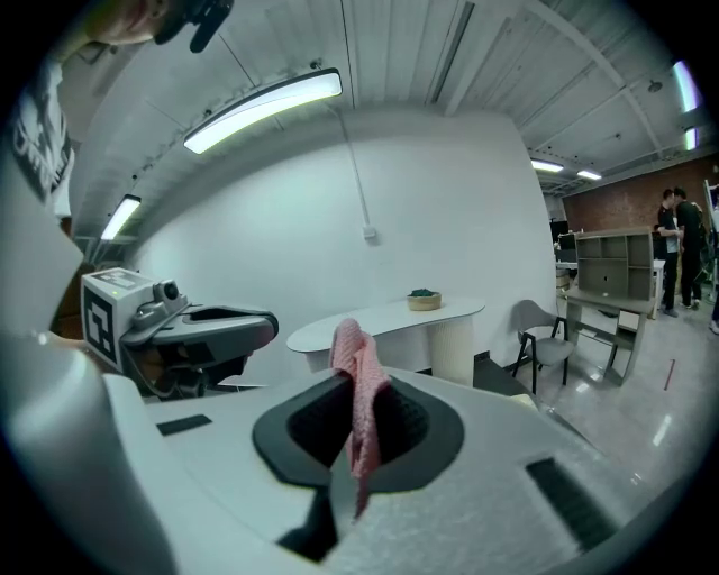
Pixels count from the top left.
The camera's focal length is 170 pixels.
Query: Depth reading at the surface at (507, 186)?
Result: 4.0ft.
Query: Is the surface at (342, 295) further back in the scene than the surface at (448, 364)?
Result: Yes.
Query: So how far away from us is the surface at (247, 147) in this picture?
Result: 4.2ft.
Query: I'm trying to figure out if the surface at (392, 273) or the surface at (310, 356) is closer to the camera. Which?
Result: The surface at (310, 356).
